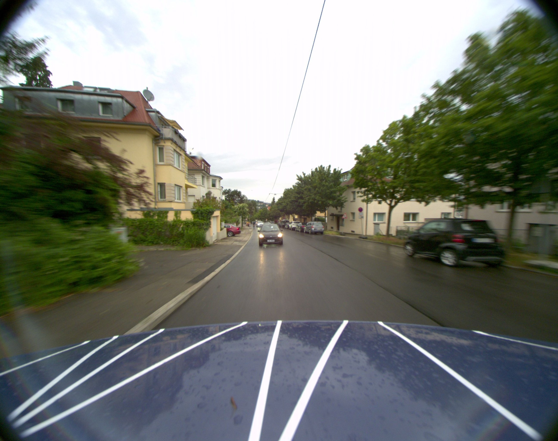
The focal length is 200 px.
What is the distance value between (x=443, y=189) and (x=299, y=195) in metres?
26.8

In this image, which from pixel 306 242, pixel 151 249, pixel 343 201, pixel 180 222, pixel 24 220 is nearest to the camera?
pixel 24 220

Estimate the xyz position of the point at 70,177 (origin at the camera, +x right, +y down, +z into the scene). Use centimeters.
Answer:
(-517, -111, 483)

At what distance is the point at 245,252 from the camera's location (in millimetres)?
11192

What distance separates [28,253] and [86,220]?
1.98m

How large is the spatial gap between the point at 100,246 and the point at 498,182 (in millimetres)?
14055

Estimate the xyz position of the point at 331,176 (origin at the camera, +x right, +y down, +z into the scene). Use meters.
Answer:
(7.15, -6.37, 27.13)

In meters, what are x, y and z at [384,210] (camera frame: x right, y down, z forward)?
(13.30, -1.53, 24.92)

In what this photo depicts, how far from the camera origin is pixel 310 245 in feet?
43.6

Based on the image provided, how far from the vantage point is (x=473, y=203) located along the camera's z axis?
7786 mm

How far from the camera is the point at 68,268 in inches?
163

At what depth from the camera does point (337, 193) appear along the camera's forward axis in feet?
83.3

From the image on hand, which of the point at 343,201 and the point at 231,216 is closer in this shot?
the point at 343,201

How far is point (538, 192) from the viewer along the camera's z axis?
576cm

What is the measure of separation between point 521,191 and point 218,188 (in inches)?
1321

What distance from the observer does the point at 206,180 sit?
1253 inches

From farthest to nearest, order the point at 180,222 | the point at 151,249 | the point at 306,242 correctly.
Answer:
1. the point at 306,242
2. the point at 180,222
3. the point at 151,249

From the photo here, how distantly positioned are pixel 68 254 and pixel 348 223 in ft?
92.7

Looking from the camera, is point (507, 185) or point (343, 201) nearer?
point (507, 185)

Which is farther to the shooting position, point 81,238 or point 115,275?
point 81,238

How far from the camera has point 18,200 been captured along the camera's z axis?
432 cm

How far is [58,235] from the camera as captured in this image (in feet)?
14.6

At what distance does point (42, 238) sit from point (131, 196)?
2.82 m
